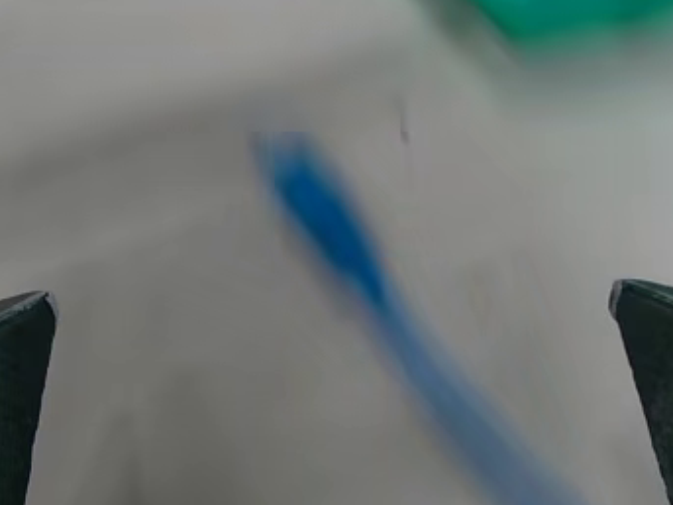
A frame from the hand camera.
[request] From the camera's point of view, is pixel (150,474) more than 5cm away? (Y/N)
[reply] Y.
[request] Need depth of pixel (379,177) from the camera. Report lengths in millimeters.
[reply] 167
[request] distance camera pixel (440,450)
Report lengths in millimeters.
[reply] 126
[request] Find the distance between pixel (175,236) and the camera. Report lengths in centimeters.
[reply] 14.7
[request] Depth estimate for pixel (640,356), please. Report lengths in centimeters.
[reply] 9.9
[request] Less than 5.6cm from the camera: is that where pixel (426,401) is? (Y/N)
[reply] N.
